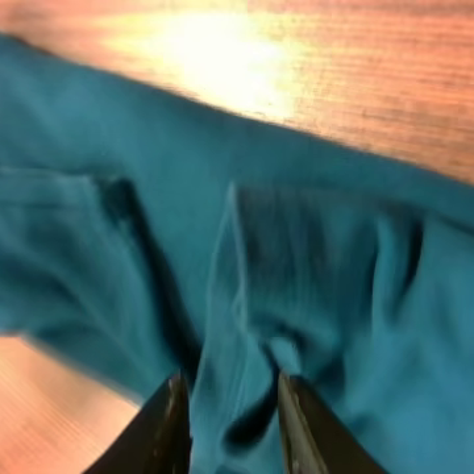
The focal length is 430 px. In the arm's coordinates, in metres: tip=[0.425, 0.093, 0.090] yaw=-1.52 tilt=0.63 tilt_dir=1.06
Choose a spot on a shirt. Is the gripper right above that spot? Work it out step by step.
Shirt: pixel (379, 303)
Spot straight below the gripper: (367, 299)
Error right in the picture ≈ 0.005 m
Error up in the picture ≈ 0.000 m
Picture right, in the arm's axes = (cos(yaw), sin(yaw)) = (cos(-1.52), sin(-1.52)) = (0.051, -0.999)
Picture up, in the arm's axes = (-sin(yaw), cos(yaw)) = (0.999, 0.051)
Move = error right × picture right + error up × picture up = 0.005 × (0.051, -0.999) + 0.000 × (0.999, 0.051) = (0.000, -0.005) m
Goal = tip + move = (0.425, 0.093) + (0.000, -0.005) = (0.425, 0.088) m
Distance to move = √(0.000² + (-0.005)²) = 0.005 m
Lined up (within 0.02 m)? 0.005 < 0.02, so yes
